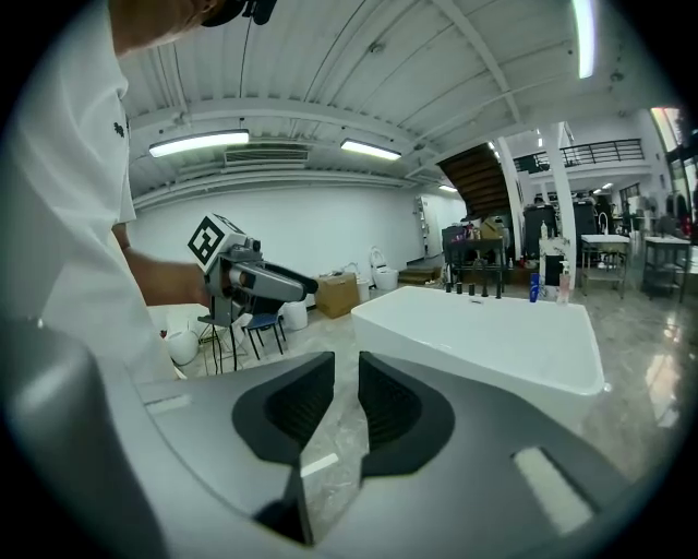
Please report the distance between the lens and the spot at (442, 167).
approx. 10.9ft

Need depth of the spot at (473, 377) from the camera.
approx. 1.7ft

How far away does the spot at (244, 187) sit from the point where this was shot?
approx. 8.2ft

